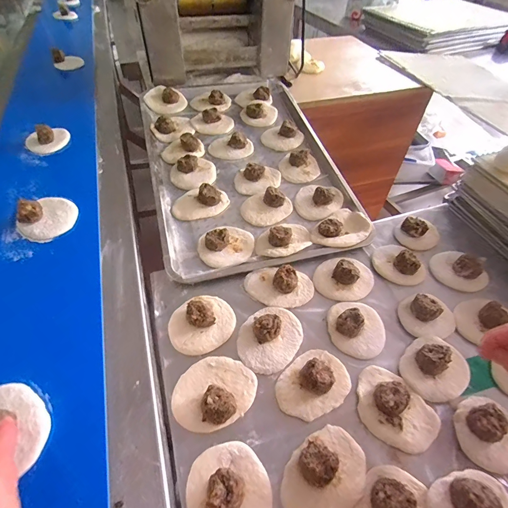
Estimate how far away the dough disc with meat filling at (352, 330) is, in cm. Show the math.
Edges: (327, 330), (385, 330)
Actual size ≈ 8.6 cm
Size in pixels = 385 - 327 = 58 px
Focal length ≈ 310 px
Depth = focal length * actual size / size in pixels = 310 * 8.6 / 58 = 46.0 cm
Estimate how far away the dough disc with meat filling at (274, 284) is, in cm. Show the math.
Edges: (247, 293), (312, 282)
Actual size ≈ 10.6 cm
Size in pixels = sqrt((312 - 247)^2 + (293 - 282)^2) = 66 px
Depth = focal length * actual size / size in pixels = 310 * 10.6 / 66 = 49.8 cm
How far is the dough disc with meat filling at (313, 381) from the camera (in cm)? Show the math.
Edges: (285, 414), (339, 360)
Actual size ≈ 9.9 cm
Size in pixels = sqrt((339 - 285)^2 + (414 - 360)^2) = 76 px
Depth = focal length * actual size / size in pixels = 310 * 9.9 / 76 = 40.4 cm
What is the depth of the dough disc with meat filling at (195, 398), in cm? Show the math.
Edges: (171, 395), (255, 394)
Actual size ≈ 10.7 cm
Size in pixels = sqrt((255 - 171)^2 + (395 - 394)^2) = 84 px
Depth = focal length * actual size / size in pixels = 310 * 10.7 / 84 = 39.5 cm
